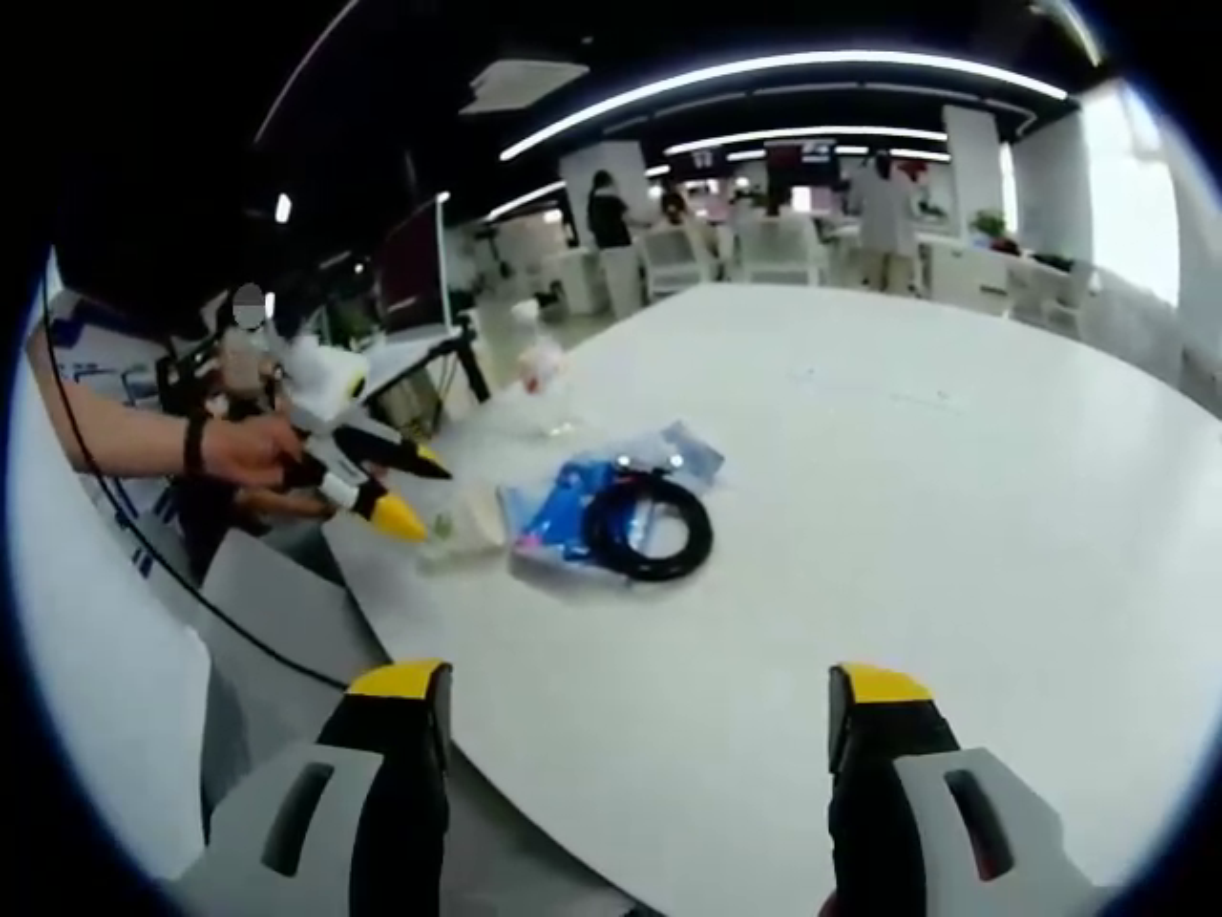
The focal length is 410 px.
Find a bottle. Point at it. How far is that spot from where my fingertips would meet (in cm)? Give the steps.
Where the fingertips would meet: at (661, 648), depth ≈ 12.8 cm
Bottle: at (541, 358), depth ≈ 47.4 cm
Ahead = object depth - fingertip depth = 47.4 - 12.8 = 34.6 cm
Right of the fingertips ≈ -11.7 cm
Down from the fingertips ≈ -20.7 cm
Total distance = sqrt(ahead^2 + right^2 + down^2) = sqrt(34.6^2 + (-11.7)^2 + (-20.7)^2) = 42.0 cm
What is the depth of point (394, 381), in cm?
53.3
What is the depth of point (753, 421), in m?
0.462
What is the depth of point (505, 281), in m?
4.699
